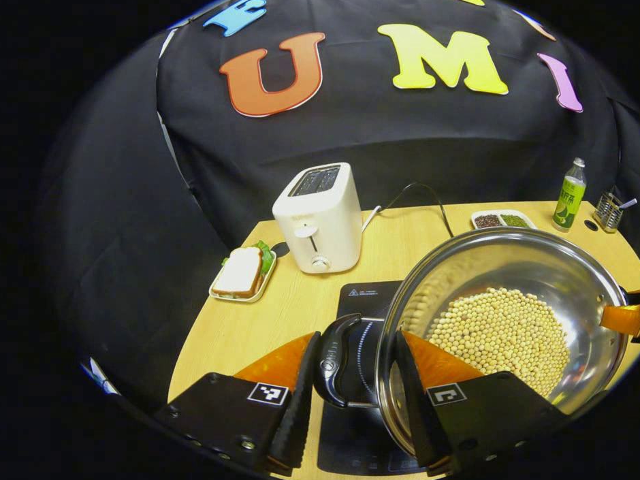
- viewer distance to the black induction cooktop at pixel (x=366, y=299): 28 centimeters
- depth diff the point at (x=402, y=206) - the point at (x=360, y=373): 41 centimeters
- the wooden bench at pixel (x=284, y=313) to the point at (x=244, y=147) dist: 53 centimeters
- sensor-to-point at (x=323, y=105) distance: 47 centimeters
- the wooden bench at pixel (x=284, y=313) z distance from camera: 35 centimeters
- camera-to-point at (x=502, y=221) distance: 37 centimeters
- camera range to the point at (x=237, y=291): 38 centimeters
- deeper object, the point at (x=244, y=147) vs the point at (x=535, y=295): The point at (x=244, y=147)
